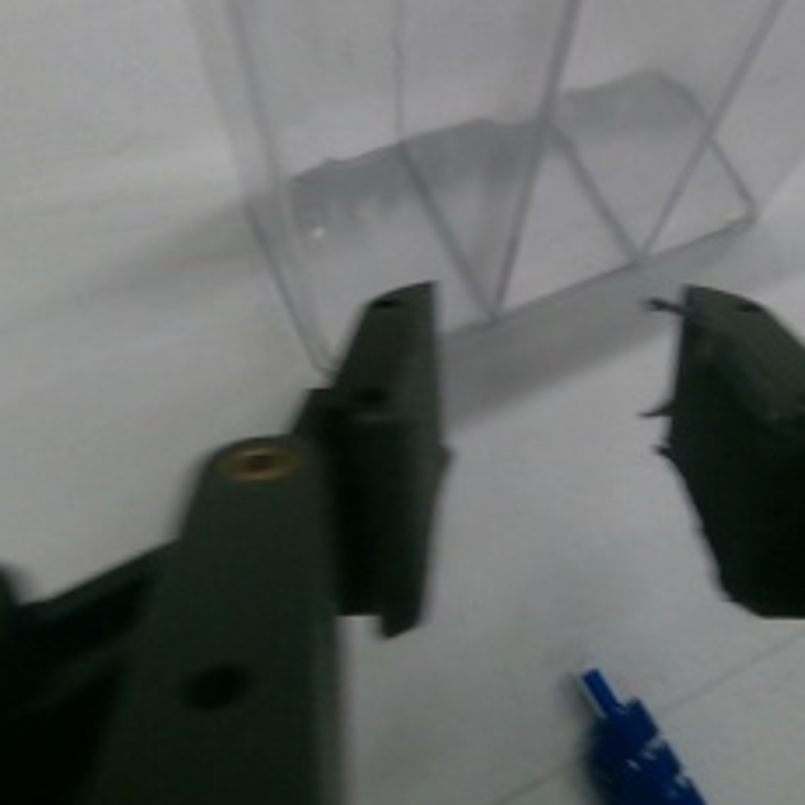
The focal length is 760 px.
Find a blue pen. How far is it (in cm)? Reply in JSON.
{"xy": [645, 785], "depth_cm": 14.1}
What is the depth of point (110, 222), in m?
0.18
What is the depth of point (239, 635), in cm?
5.8
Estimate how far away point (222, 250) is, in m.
0.18
